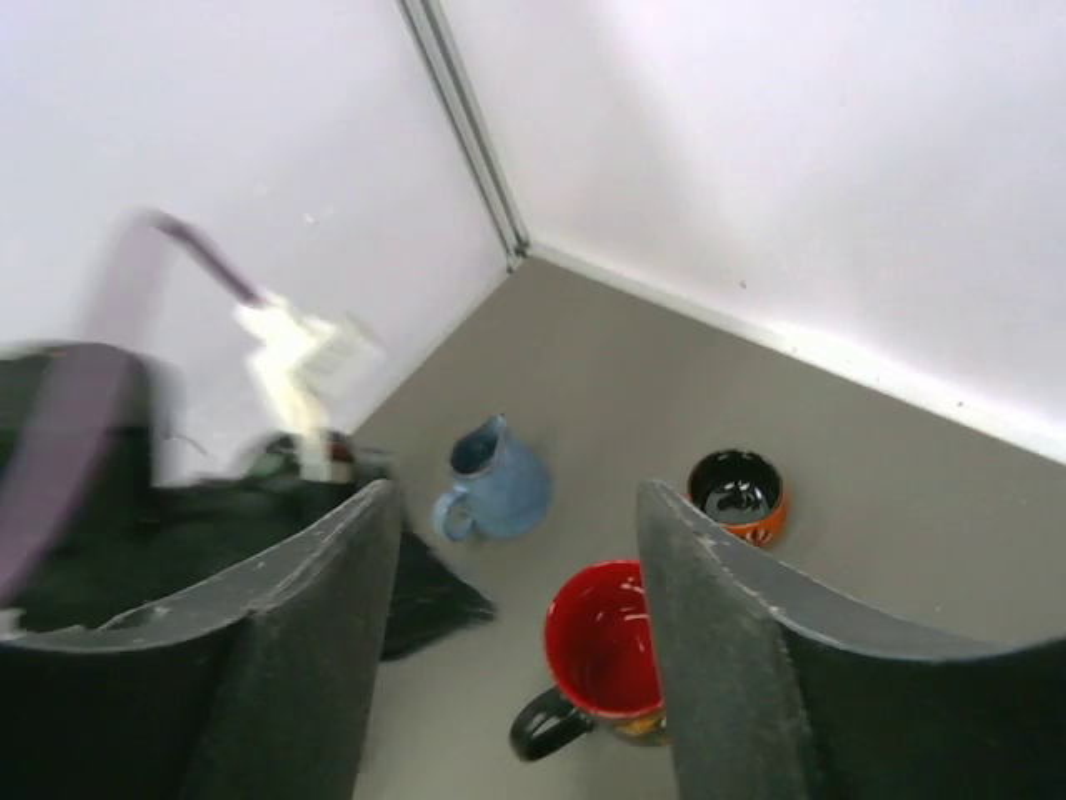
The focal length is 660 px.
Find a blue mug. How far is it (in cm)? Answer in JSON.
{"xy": [497, 499], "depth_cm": 58.1}
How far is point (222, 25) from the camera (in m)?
0.553
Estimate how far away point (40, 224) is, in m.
0.526
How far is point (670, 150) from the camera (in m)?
0.598
